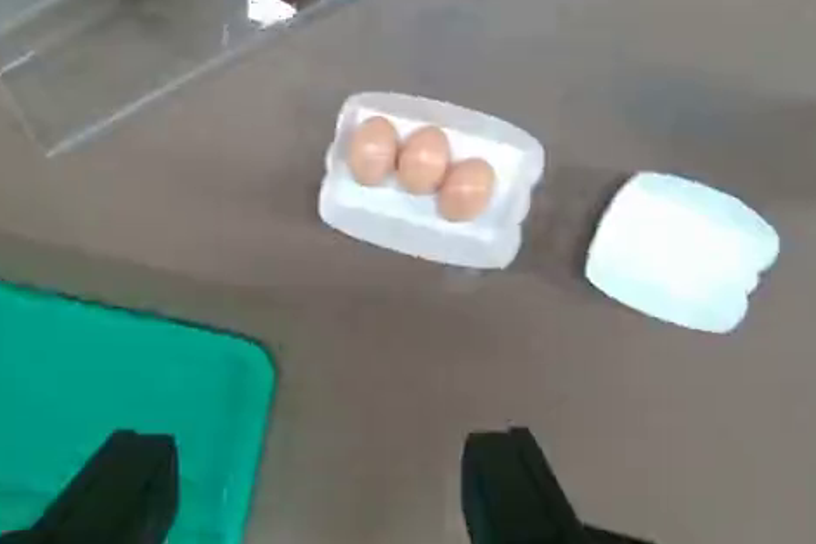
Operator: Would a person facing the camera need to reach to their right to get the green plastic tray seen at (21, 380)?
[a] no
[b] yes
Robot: [b] yes
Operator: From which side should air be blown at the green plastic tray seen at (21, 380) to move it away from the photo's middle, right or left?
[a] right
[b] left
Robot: [a] right
